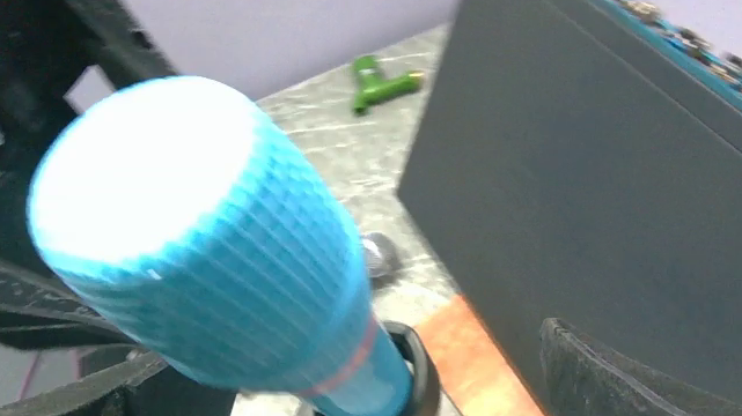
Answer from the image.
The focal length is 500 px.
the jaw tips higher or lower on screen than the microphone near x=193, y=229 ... lower
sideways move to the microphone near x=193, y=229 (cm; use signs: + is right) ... -2.1
